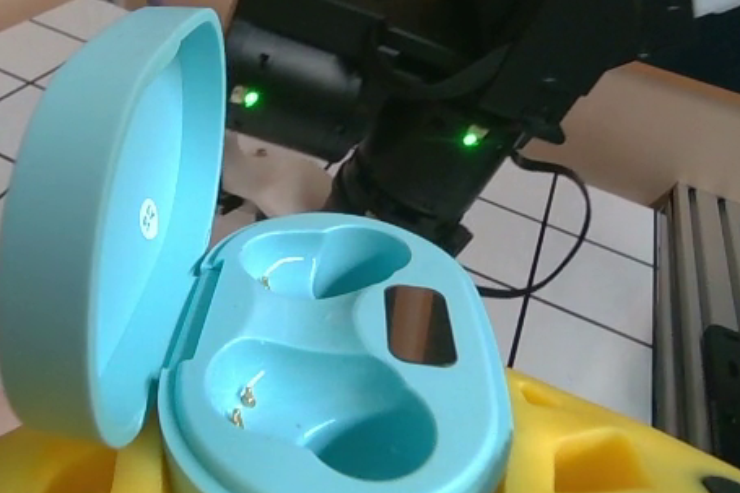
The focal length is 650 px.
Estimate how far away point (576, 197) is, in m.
0.628
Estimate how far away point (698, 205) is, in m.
0.653
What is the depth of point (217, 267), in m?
0.092
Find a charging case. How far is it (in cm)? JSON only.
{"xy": [383, 461], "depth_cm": 7.1}
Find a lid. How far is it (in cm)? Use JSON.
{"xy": [90, 363], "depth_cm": 5.5}
